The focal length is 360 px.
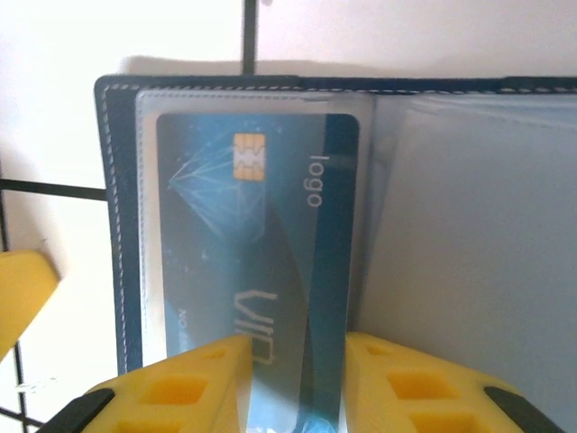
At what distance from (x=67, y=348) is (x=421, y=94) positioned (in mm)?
146

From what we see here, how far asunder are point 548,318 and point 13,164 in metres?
0.167

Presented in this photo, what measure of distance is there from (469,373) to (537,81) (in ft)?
0.199

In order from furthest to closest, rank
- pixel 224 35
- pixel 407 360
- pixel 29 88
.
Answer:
pixel 29 88, pixel 224 35, pixel 407 360

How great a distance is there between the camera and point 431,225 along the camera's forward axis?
0.084 m

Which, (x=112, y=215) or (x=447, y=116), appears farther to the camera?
(x=112, y=215)

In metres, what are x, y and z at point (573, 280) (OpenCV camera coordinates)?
(0.062, 0.013, 0.076)

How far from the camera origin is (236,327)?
0.092 meters

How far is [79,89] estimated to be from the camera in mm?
110

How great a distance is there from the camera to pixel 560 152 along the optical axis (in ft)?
0.233

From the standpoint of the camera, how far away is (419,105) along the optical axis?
0.254ft

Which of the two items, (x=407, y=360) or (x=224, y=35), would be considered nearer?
(x=407, y=360)

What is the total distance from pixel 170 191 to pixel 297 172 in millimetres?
35

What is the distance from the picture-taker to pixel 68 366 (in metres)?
0.133

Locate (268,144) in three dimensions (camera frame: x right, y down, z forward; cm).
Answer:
(-0.4, -1.7, 7.9)

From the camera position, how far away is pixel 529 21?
74 millimetres

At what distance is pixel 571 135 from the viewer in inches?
2.75

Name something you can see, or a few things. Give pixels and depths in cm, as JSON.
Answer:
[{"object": "bluish credit card", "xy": [261, 216], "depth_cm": 8.3}]
